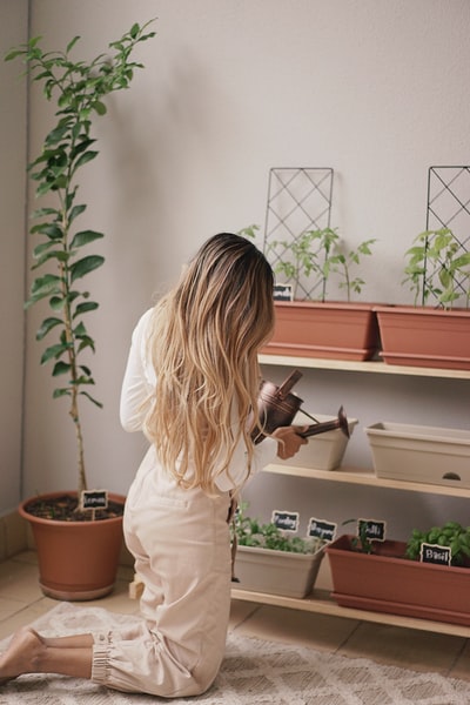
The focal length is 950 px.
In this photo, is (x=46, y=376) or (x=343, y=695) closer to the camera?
(x=343, y=695)

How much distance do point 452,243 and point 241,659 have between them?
1.41 meters

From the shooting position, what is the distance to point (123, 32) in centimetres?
347

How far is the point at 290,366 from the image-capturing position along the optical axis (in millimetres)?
3289

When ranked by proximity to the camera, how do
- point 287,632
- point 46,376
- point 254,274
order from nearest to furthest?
point 254,274
point 287,632
point 46,376

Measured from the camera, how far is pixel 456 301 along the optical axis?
3115 mm

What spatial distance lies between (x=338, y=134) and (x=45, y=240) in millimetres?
1229

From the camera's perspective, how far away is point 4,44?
3453 mm

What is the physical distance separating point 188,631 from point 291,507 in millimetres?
922

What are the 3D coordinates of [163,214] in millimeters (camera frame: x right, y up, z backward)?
(-260, 506, -3471)

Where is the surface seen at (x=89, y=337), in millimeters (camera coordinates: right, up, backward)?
(-523, 53, -3416)

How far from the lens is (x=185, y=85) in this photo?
3393 mm

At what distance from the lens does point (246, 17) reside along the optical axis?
3.29m

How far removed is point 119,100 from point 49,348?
95 centimetres

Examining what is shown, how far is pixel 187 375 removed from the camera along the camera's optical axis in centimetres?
246

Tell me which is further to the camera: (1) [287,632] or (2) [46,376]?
(2) [46,376]

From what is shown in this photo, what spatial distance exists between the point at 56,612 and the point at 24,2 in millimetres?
2225

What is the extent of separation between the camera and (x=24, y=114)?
3627mm

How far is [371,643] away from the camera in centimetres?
302

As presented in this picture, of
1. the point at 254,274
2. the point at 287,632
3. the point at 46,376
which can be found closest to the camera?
the point at 254,274

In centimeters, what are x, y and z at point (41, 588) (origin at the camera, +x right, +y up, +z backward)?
(-68, -83, -335)

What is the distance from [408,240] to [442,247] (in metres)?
0.32

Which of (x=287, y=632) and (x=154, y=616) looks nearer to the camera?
(x=154, y=616)
